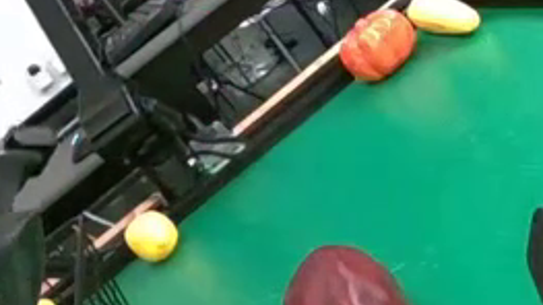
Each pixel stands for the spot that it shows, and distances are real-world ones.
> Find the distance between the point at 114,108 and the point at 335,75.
Roughly 263 millimeters.
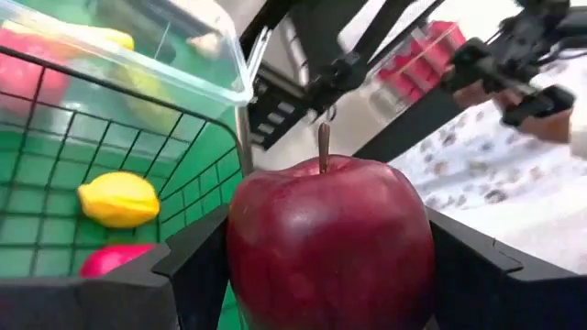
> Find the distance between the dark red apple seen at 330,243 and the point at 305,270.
Roughly 9 millimeters.
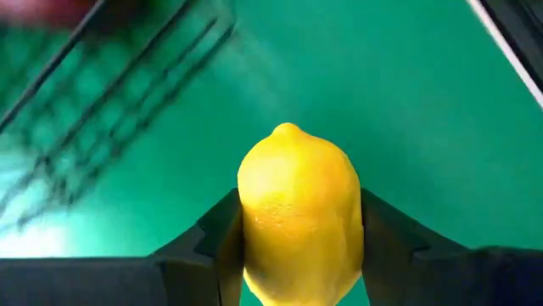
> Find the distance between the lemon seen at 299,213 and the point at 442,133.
Roughly 105 millimeters.
